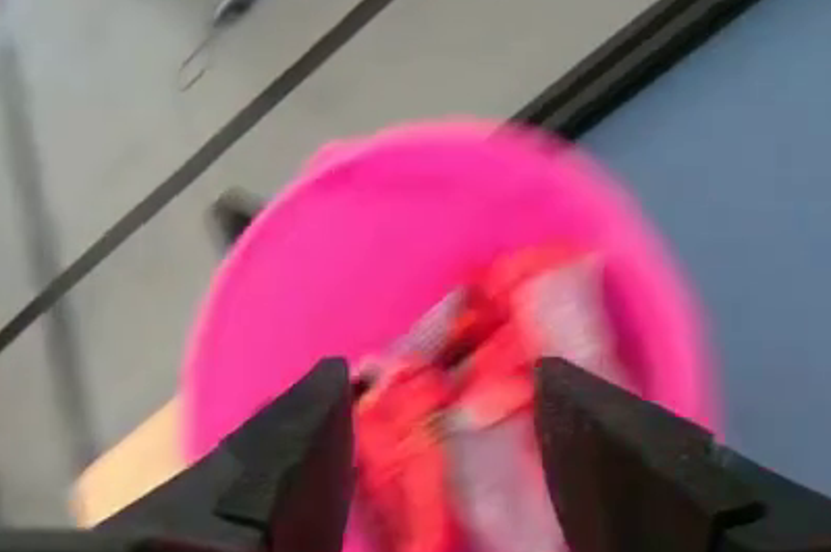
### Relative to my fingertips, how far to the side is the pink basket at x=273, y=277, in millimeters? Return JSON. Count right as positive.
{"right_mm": -47}

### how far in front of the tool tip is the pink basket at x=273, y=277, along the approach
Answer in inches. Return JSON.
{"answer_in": 4.6}

